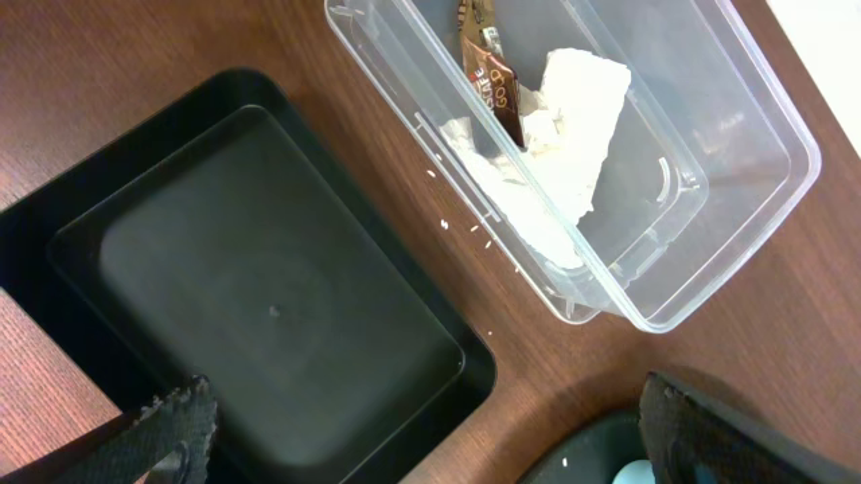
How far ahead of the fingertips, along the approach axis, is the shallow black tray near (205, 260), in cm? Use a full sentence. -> The remaining forward travel before the fingers are even with the shallow black tray near (205, 260) is 19.0 cm.
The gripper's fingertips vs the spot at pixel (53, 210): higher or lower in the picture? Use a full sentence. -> In the picture, the gripper's fingertips appear lower than the spot at pixel (53, 210).
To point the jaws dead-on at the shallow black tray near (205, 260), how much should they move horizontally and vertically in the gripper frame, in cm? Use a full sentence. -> The sideways and vertical offset from the gripper's axis to the shallow black tray near (205, 260) is 15.4 cm to the left and 6.9 cm down.
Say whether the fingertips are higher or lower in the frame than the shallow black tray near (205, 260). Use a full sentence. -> The fingertips are lower in the frame.
